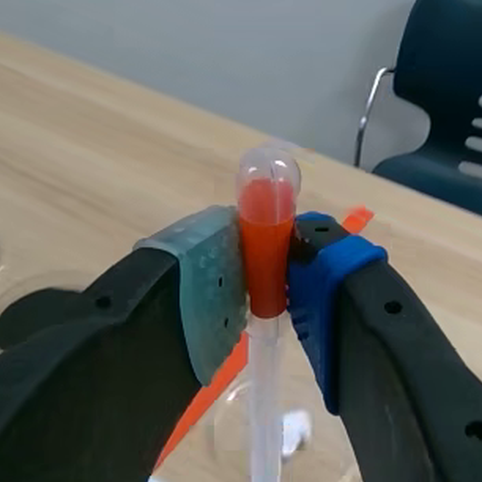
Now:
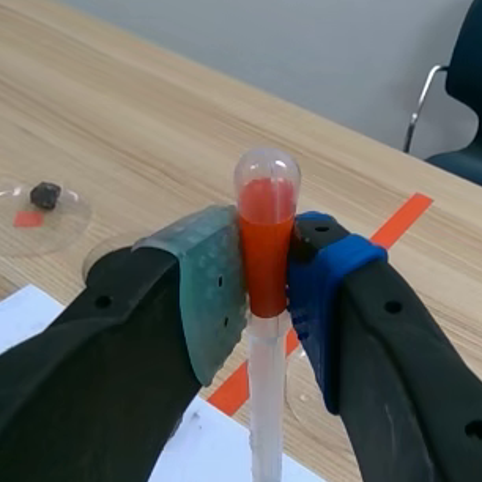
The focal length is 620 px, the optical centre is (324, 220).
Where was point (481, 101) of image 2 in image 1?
[431, 101]
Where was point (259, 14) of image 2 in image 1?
[198, 24]
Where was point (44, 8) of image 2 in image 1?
out of view
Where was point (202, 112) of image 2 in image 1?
[129, 134]
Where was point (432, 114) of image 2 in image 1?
[382, 117]
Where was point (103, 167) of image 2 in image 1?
[18, 201]
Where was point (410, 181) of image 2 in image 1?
[351, 195]
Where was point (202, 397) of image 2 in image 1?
hidden
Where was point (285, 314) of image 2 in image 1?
on the gripper
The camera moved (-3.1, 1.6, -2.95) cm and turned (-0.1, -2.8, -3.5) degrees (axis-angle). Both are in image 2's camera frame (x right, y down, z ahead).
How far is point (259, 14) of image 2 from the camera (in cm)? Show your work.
Same point in image 1: (198, 24)
Lens distortion: small
Without the rotation = (198, 24) rotated by (0.1, 2.8, 3.5) degrees = (241, 18)
Parallax in x = 241 - 259 = -18 px
Pixels from centre = 241 - 324 = -83 px
Depth = (focal length * move right - pixels from centre * move ahead) / parallax = (620 * (-3.1) - (-83) * (-2.95)) / (-18) = (-1922 - 244.85) / (-18) = -2166.85 / (-18) = 120.4 cm
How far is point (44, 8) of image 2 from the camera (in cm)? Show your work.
Same point in image 1: out of view, so can't triangulate
Estimated depth ≈ 83.6 cm
